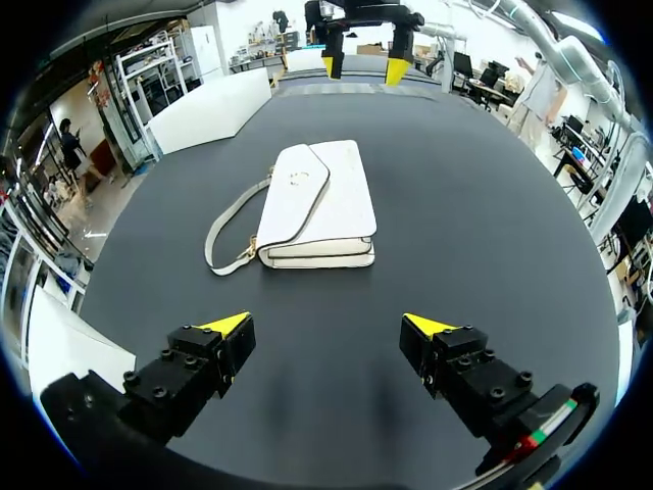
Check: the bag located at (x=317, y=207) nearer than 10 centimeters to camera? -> No
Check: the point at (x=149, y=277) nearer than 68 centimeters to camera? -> Yes
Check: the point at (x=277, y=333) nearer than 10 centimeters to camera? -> No
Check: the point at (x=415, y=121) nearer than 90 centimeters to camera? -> Yes
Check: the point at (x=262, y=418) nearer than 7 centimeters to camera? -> No
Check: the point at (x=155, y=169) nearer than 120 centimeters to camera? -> Yes
